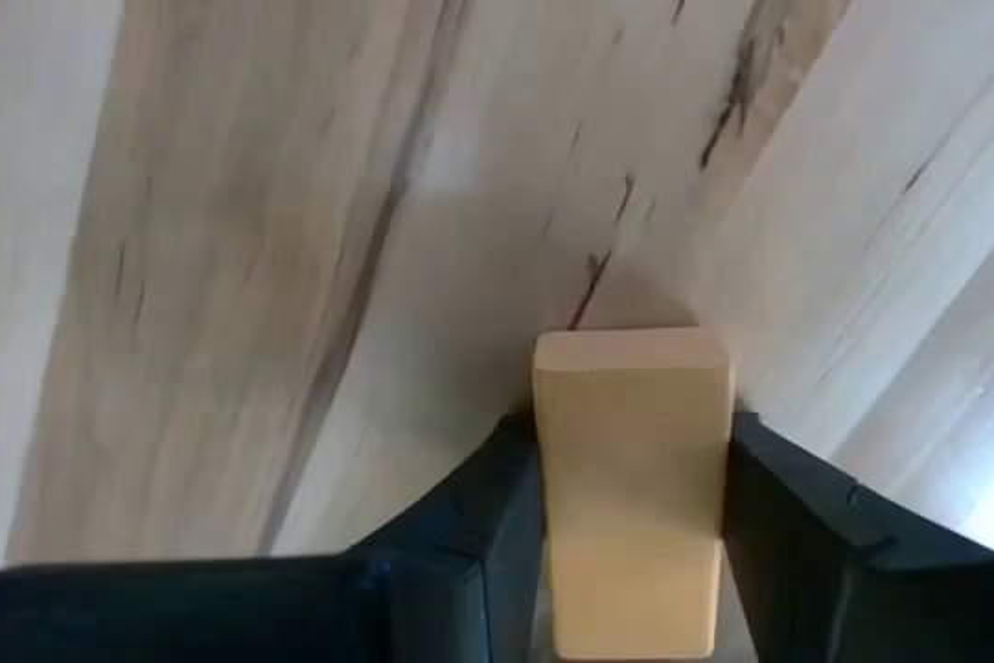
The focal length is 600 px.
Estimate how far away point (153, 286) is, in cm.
8.3
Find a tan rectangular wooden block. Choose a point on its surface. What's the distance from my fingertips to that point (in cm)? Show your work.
Where the fingertips would meet: pixel (636, 436), depth ≈ 10.9 cm
Tan rectangular wooden block: pixel (634, 387), depth ≈ 8.0 cm
Ahead = object depth - fingertip depth = 8.0 - 10.9 = -2.9 cm
Right of the fingertips ≈ -0.3 cm
Down from the fingertips ≈ -1.1 cm
Total distance = √(ahead² + right² + down²) = √((-2.9)² + (-0.3)² + (-1.1)²) = 3.1 cm
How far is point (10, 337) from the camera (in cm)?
8.5
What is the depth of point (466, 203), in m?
0.081
